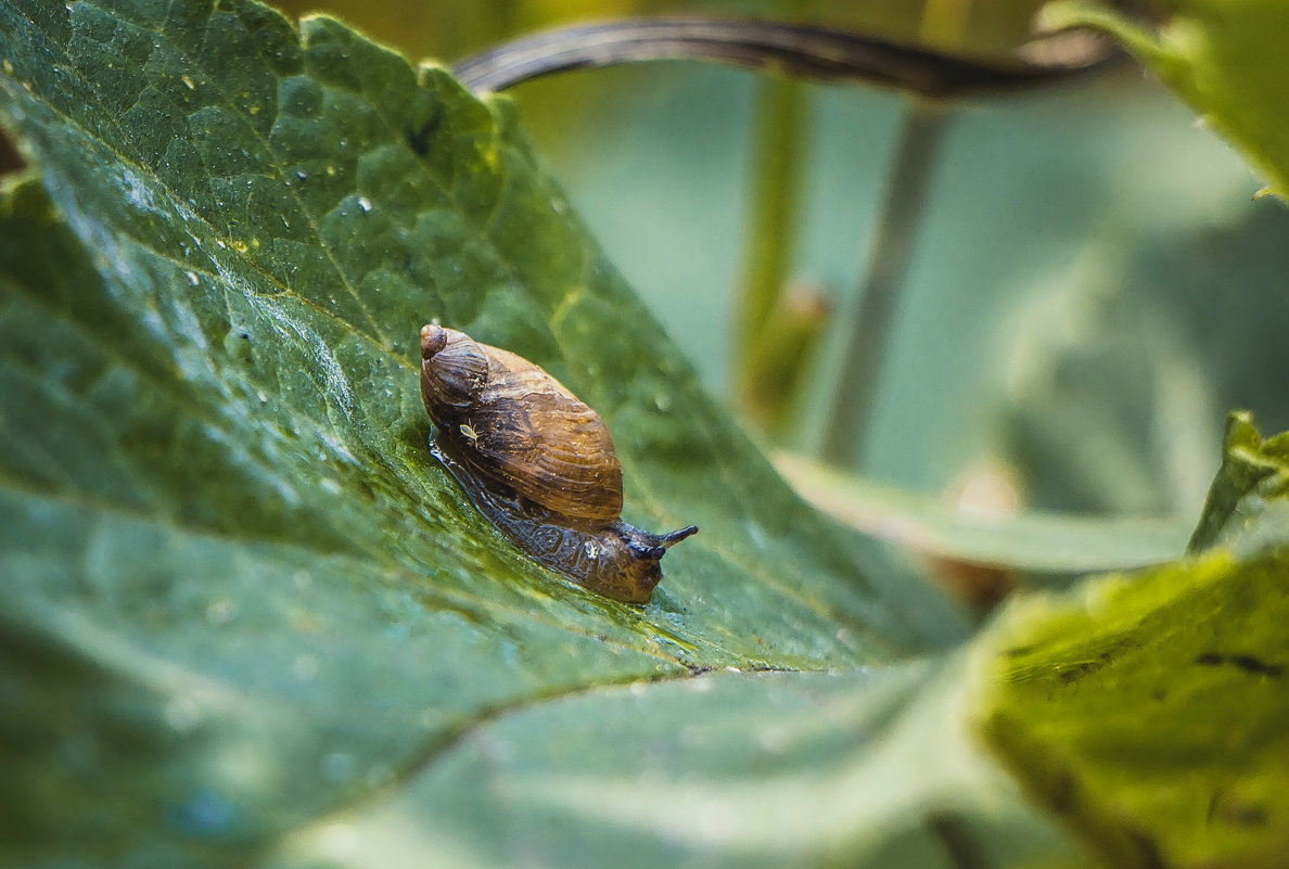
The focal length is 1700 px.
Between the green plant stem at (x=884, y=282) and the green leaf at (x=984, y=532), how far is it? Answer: 60mm.
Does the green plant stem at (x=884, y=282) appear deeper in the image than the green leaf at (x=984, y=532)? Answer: Yes.
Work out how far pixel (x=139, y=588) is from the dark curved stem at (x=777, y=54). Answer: 78mm.
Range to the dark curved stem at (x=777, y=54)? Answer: 143mm.
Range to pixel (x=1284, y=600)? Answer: 102mm.
